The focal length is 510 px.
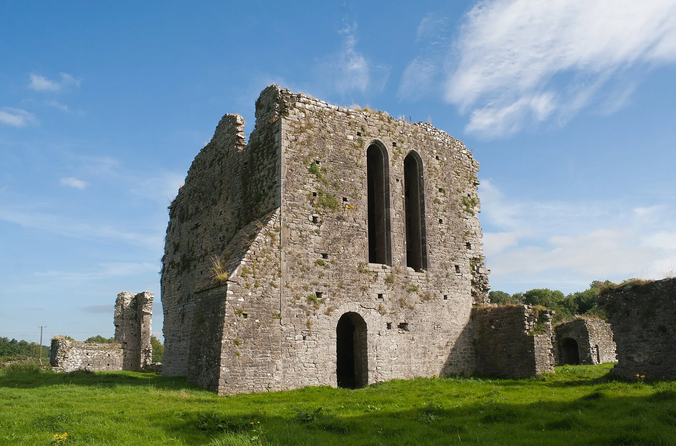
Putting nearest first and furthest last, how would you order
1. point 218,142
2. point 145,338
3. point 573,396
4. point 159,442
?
point 159,442
point 573,396
point 218,142
point 145,338

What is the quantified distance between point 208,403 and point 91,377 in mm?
7550

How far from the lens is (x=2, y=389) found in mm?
13336

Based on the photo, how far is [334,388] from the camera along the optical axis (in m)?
14.2

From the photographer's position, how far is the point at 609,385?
43.2 ft

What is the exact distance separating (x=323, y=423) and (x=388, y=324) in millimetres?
7611

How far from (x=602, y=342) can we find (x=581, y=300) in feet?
118

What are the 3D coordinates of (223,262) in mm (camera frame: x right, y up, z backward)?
(-3257, -1114, -14578)

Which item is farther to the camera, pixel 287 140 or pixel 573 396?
pixel 287 140

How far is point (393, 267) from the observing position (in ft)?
55.5

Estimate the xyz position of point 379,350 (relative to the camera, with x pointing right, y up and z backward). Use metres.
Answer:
(1.29, -3.94, -15.80)

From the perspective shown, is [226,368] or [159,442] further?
[226,368]

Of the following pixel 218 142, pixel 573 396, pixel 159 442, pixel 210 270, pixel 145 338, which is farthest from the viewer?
pixel 145 338

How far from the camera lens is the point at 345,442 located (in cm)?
776

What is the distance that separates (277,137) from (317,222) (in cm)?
292

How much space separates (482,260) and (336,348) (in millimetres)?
6392

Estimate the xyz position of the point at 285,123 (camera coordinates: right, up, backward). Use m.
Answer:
(-1.64, 3.08, -15.91)

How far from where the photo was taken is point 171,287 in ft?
72.0

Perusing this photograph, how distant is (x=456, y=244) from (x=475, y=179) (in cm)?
314

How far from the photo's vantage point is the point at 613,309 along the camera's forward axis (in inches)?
577

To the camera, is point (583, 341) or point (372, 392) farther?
point (583, 341)

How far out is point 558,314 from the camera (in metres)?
48.8

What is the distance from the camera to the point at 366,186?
56.0 ft
